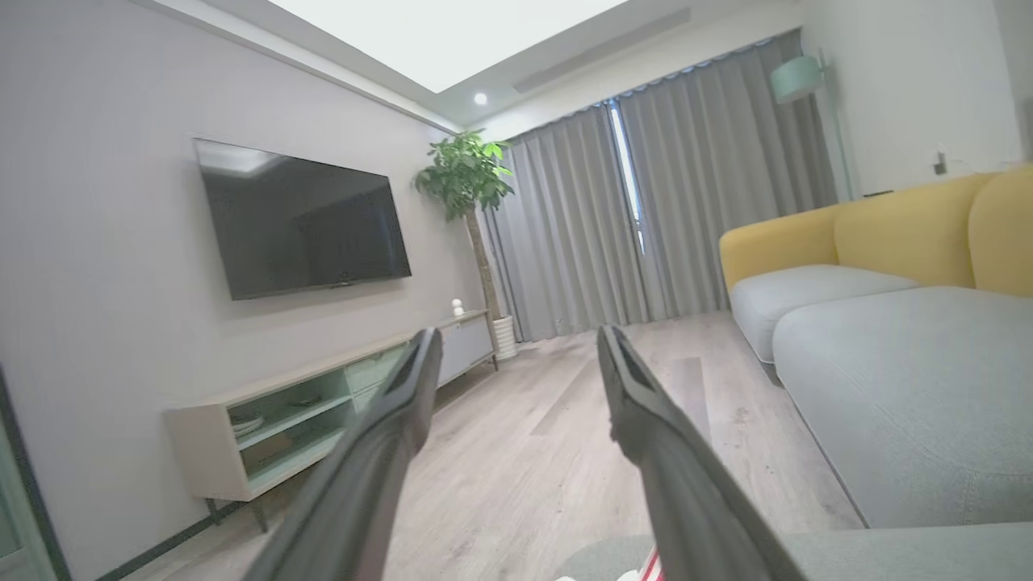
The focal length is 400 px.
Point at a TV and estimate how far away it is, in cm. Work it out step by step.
Pixel: (303, 218)
Edges: (295, 157), (314, 289)
Size in pixels = sqrt((314 - 295)^2 + (289 - 157)^2) = 133 px
Real size ≈ 72.2 cm
Distance = focal length * real size / size in pixels = 400 * 72.2 / 133 = 217.1 cm
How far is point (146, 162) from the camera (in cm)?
155.3
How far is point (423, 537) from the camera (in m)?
1.173
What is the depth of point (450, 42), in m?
2.620
